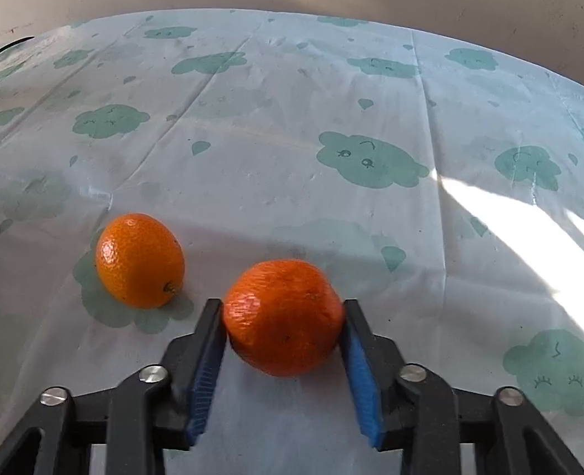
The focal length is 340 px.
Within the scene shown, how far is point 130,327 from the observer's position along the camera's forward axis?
0.416ft

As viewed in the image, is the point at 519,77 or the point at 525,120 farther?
the point at 519,77

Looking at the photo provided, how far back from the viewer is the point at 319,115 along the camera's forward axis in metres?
0.21

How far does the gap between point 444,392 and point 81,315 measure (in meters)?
0.14

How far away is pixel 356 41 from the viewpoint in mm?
297

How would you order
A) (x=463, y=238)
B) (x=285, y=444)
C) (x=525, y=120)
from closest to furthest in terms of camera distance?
(x=285, y=444) < (x=463, y=238) < (x=525, y=120)

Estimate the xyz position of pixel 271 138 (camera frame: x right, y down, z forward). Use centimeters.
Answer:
(-1.2, -5.9, 19.9)

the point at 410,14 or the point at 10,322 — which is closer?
the point at 10,322

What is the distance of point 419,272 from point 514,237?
0.07 metres

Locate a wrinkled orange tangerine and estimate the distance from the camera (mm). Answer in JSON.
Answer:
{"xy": [283, 316], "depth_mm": 96}

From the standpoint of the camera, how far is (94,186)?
17.5 centimetres

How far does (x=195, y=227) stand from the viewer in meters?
0.16

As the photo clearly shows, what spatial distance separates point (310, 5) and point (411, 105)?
0.42 meters

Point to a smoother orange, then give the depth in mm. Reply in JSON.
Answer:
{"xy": [139, 261], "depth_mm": 115}

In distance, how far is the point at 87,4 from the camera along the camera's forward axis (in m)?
0.56

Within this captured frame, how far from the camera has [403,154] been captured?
0.19 meters

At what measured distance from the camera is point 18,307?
0.416 ft

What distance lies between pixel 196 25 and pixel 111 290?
338 mm

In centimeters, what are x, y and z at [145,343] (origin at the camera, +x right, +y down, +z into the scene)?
(-5.8, 4.3, 12.4)
